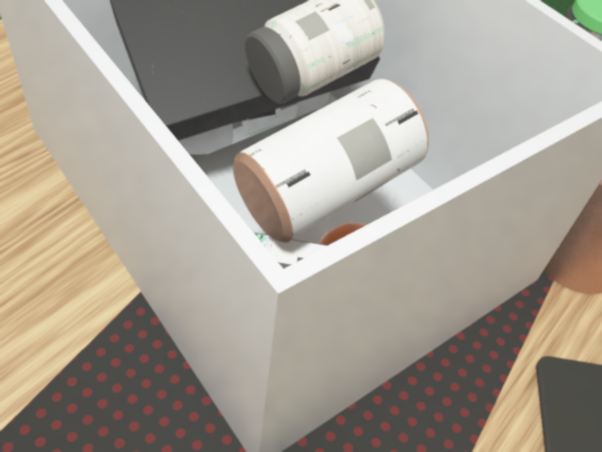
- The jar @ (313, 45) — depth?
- 471 mm
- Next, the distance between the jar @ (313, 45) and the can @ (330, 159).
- 107 mm
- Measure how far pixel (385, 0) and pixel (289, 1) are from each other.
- 97 mm
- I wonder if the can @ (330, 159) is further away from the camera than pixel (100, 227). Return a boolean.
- false
